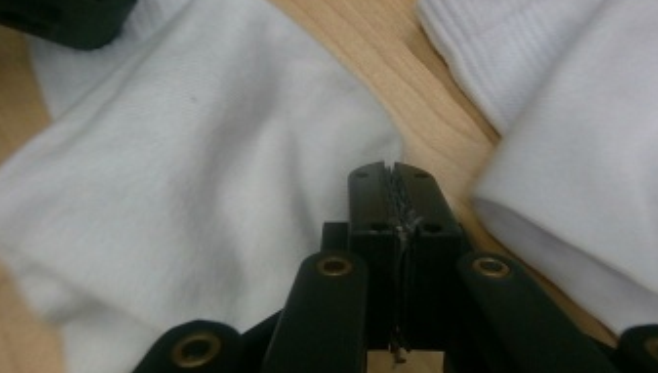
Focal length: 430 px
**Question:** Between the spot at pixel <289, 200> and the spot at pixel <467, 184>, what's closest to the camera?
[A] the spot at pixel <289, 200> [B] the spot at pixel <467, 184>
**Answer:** [A]

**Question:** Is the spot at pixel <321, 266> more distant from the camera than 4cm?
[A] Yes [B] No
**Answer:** [A]

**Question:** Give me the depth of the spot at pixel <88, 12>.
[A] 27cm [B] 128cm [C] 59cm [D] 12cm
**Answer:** [D]

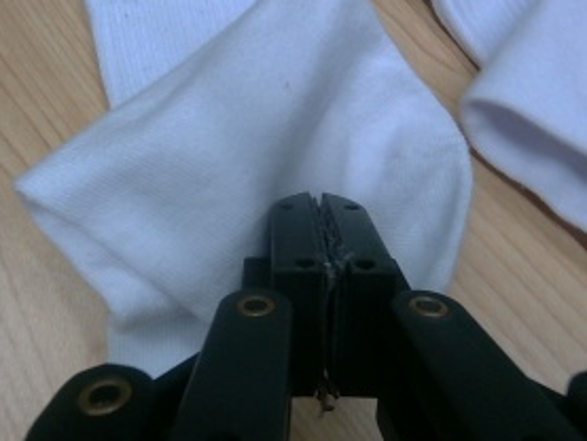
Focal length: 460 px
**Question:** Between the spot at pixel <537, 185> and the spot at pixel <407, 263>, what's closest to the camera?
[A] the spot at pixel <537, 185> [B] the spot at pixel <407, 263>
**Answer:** [B]

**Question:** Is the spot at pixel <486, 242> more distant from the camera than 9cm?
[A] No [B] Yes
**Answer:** [B]

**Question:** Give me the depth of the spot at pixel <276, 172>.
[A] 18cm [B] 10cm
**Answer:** [B]

